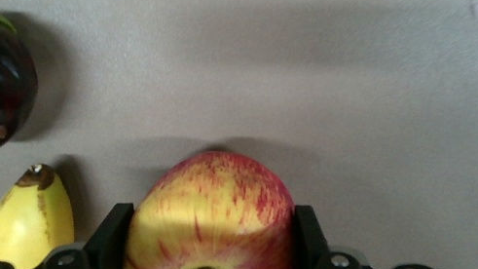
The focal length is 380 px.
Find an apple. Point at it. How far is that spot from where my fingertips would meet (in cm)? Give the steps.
Where the fingertips would meet: pixel (213, 233), depth ≈ 16.4 cm
Apple: pixel (208, 245), depth ≈ 12.2 cm
Ahead = object depth − fingertip depth = 12.2 − 16.4 = -4.2 cm
Right of the fingertips ≈ 0.1 cm
Down from the fingertips ≈ -1.2 cm
Total distance = √(ahead² + right² + down²) = √((-4.2)² + 0.1² + (-1.2)²) = 4.4 cm
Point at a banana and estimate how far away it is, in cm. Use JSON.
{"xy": [31, 222], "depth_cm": 16.2}
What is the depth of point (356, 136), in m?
0.189
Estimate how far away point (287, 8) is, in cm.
18.0
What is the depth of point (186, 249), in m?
0.123
